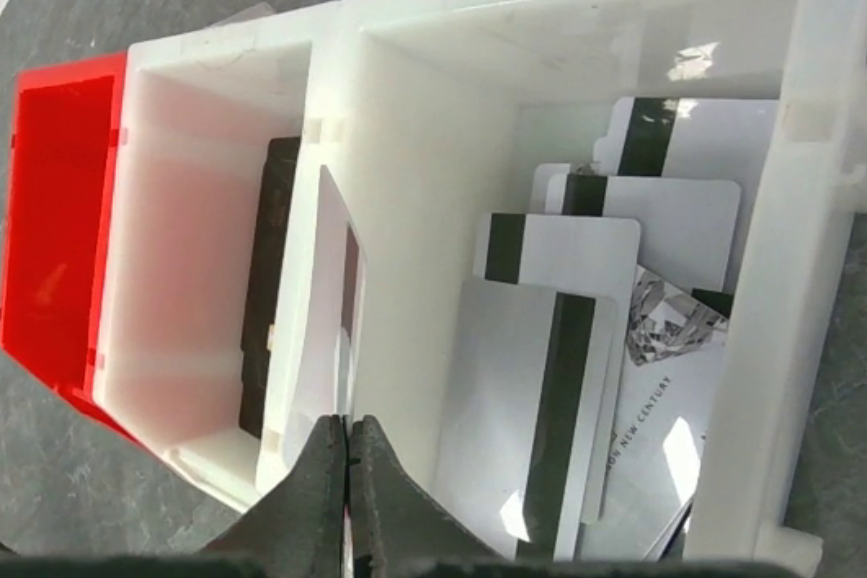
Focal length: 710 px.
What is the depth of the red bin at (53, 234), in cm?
36.7
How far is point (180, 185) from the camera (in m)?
0.285
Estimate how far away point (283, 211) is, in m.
0.297
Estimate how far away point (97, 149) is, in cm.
37.7
